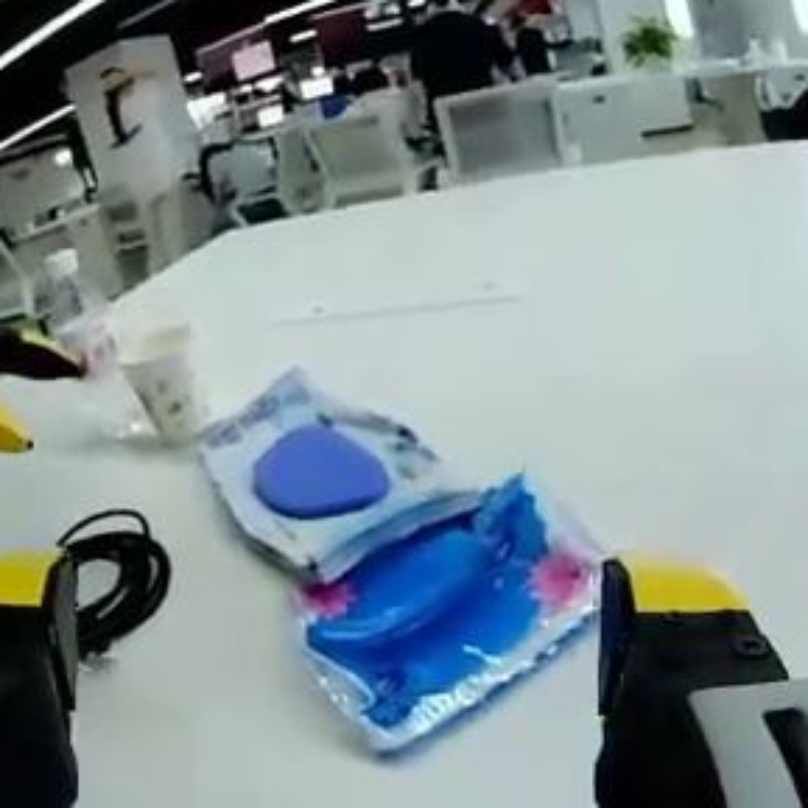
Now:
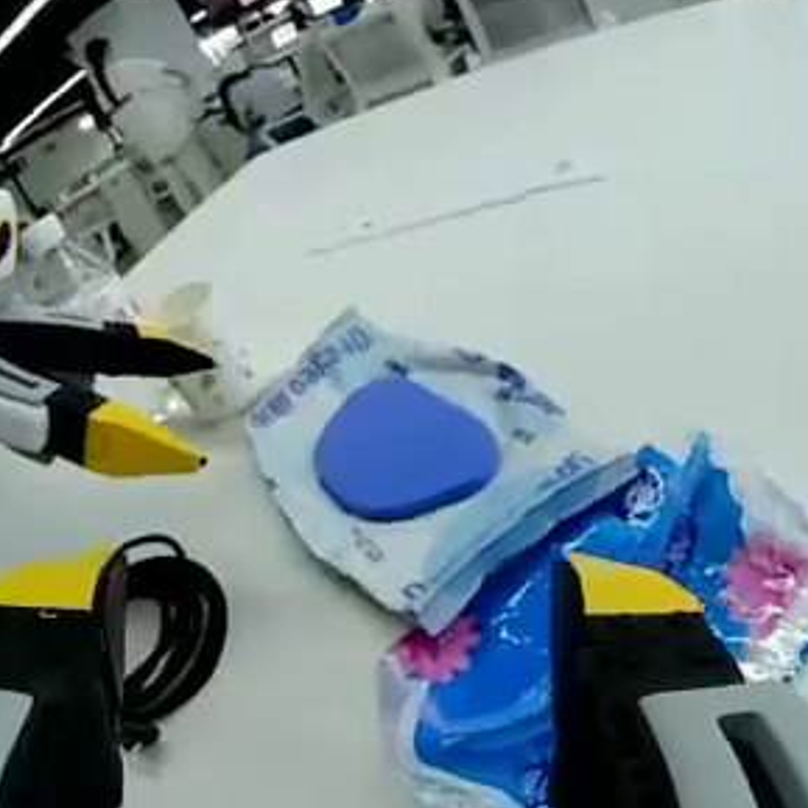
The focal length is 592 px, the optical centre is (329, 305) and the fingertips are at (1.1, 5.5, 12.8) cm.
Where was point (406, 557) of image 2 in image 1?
[312, 540]
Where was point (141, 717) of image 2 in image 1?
[97, 636]
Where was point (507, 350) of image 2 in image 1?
[411, 417]
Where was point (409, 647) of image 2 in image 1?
[308, 596]
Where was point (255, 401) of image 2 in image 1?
[211, 429]
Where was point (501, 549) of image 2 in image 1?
[378, 539]
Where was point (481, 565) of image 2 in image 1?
[362, 548]
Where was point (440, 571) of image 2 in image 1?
[334, 550]
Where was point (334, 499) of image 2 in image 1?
[263, 500]
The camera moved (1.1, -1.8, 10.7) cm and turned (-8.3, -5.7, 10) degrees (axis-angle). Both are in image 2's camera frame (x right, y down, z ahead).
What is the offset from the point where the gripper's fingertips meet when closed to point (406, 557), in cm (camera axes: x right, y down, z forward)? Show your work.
Match in image 1: (312, 540)
Lens distortion: noticeable, but triangulation still works here
Without the rotation = (312, 540) rotated by (8.3, 5.7, -10) degrees = (402, 441)
Parallax in y = 441 − 557 = -116 px
Pixels from centre = 441 − 305 = 136 px
Depth = (focal length × move down − pixels from centre × move ahead) ÷ parallax = (592 × (-1.8) − 136 × 10.7) ÷ (-116) = (-1065.6 − 1455.2) ÷ (-116) = -2520.8 ÷ (-116) = 21.7 cm
Right of the camera ≈ 3.0 cm
Down from the camera ≈ 10.0 cm
Offset = (right, down, depth) − fingertips = (3.0, 10.0, 21.7) − (1.1, 5.5, 12.8) = (1.9, 4.5, 8.9) cm
Would the fingertips close on that exact spot? no
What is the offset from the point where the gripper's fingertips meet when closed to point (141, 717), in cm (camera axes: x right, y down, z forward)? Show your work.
Match in image 1: (97, 636)
Lens distortion: too large to triangulate
Depth by eye ≈ 19.9 cm
Right of the camera ≈ -8.1 cm
Down from the camera ≈ 17.7 cm
Offset = (right, down, depth) − fingertips = (-8.1, 17.7, 19.9) − (1.1, 5.5, 12.8) = (-9.2, 12.2, 7.1) cm
Would the fingertips close on that exact spot? no
